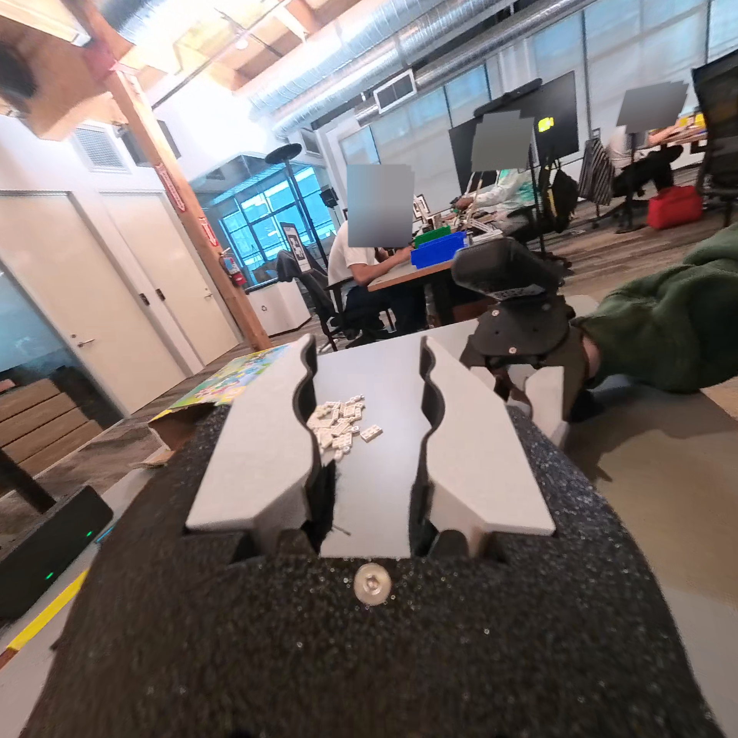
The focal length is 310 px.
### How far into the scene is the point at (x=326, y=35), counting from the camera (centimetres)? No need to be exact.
348 centimetres

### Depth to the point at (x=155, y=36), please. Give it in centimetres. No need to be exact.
219 centimetres

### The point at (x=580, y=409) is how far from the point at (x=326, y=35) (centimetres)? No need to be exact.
499 centimetres

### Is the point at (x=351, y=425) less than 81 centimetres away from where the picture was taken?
yes

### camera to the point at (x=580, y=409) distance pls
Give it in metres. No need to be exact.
0.30 metres

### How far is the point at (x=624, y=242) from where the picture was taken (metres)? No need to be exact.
2.99 metres

